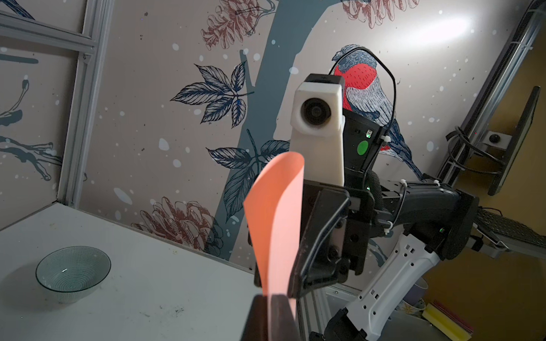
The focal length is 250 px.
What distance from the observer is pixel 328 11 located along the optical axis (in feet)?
2.06

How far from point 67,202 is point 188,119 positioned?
17.00 inches

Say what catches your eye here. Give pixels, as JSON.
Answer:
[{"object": "glass bowl", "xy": [72, 273]}]

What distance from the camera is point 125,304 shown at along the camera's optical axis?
1.714 ft

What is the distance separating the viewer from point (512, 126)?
0.74 m

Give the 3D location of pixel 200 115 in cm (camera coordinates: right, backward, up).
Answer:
(-20.3, -70.3, 14.4)

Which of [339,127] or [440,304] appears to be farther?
[440,304]

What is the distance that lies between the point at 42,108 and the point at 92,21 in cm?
23.7

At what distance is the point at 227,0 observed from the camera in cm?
62.2

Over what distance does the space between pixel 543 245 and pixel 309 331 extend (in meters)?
0.65

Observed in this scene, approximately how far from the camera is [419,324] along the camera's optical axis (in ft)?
2.69

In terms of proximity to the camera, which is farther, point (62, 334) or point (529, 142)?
point (529, 142)

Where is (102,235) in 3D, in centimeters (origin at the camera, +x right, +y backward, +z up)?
(-44.3, -66.1, -15.7)

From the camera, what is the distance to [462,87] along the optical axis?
67.9 cm

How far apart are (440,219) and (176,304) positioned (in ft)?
1.81

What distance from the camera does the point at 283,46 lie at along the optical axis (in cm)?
65.1

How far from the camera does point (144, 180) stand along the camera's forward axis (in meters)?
0.76

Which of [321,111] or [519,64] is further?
[519,64]
